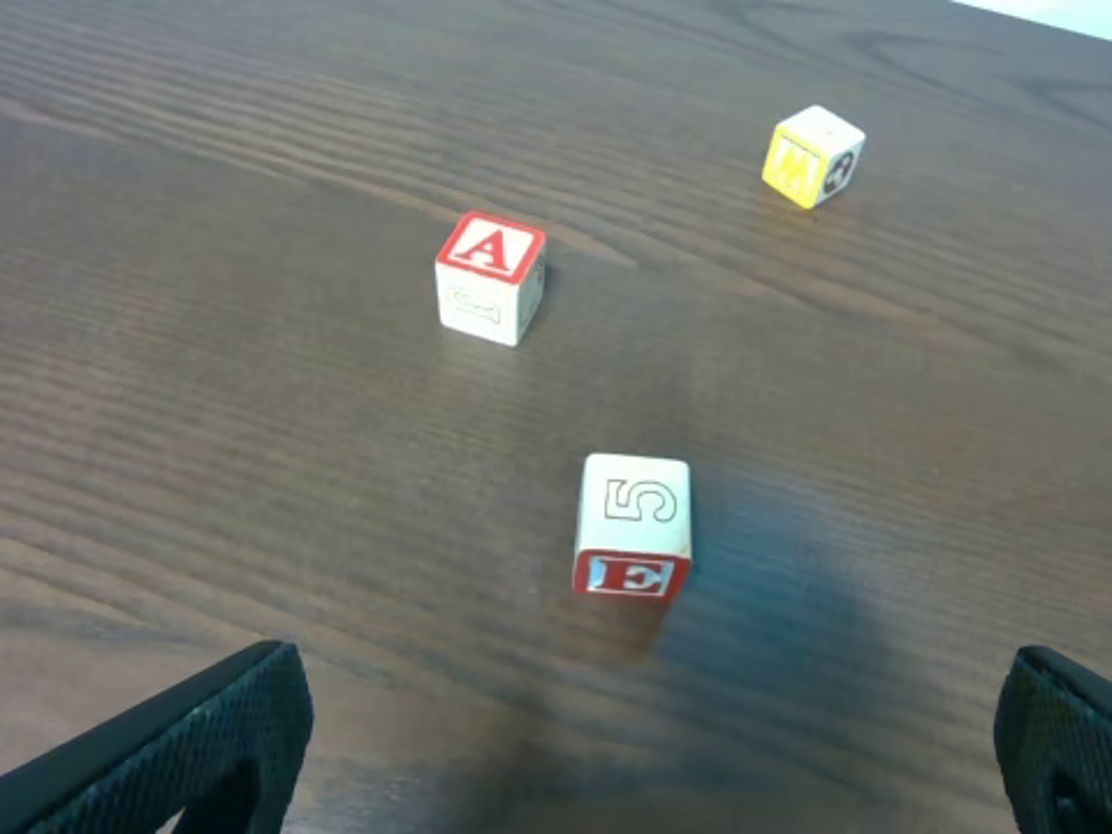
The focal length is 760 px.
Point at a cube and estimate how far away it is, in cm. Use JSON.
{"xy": [489, 262], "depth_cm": 25.1}
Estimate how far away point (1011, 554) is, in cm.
25.1
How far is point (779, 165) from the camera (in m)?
0.343
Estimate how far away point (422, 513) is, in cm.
22.7
